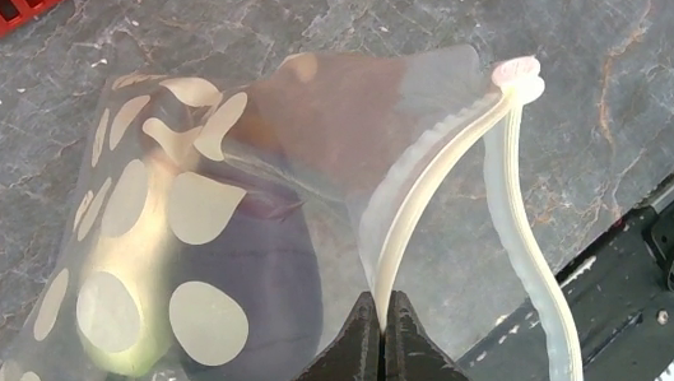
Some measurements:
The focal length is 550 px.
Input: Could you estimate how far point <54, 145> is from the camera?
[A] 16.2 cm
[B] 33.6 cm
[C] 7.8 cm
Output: [B] 33.6 cm
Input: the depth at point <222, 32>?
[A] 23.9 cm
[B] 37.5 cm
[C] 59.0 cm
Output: [B] 37.5 cm
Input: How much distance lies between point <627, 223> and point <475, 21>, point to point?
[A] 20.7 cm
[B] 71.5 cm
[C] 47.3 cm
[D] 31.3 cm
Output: [A] 20.7 cm
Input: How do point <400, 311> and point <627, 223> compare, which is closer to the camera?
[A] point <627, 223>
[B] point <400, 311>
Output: [B] point <400, 311>
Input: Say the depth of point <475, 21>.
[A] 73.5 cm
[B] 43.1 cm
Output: [B] 43.1 cm
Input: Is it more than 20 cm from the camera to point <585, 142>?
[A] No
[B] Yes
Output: [B] Yes
